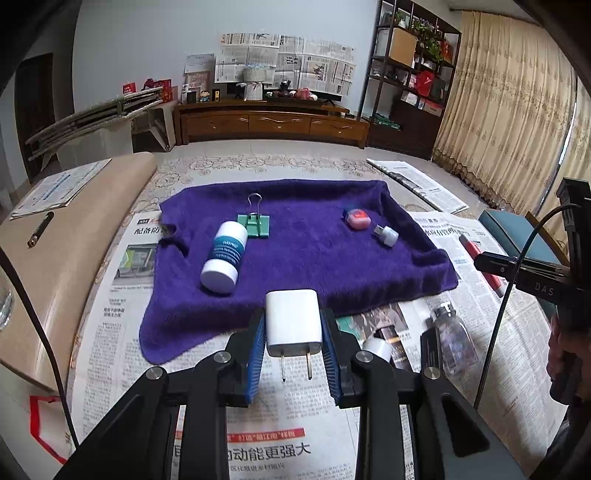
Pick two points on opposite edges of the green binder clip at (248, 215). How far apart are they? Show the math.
Physical size ≈ 3.6 cm
Edges: (238, 215), (266, 215)
Size in pixels = 266 − 238 = 28 px
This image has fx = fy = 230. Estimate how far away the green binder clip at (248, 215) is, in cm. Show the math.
Depth = focal length × physical size ÷ size in pixels = 230 × 3.6 ÷ 28 = 29.6 cm
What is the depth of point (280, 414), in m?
0.149
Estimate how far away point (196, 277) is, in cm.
22.7
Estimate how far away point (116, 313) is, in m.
0.185
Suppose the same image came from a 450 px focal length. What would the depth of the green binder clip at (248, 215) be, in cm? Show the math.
Depth = focal length × physical size ÷ size in pixels = 450 × 3.6 ÷ 28 = 57.9 cm
